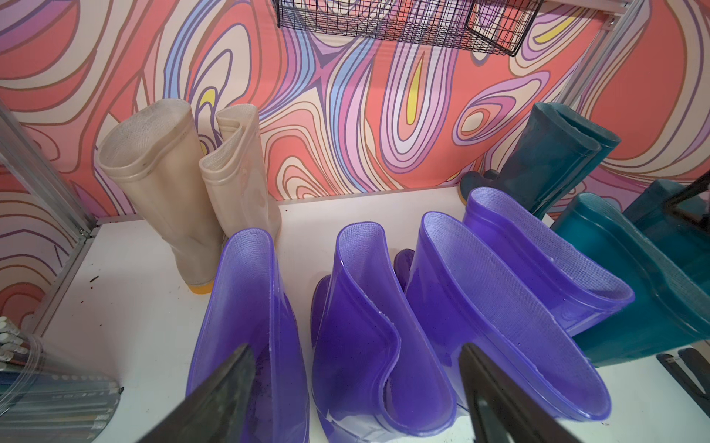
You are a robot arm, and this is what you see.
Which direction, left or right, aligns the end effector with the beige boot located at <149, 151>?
Left.
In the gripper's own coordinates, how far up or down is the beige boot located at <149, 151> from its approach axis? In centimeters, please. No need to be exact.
Up 3 cm.
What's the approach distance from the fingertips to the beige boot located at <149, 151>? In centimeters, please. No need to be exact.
20 cm.
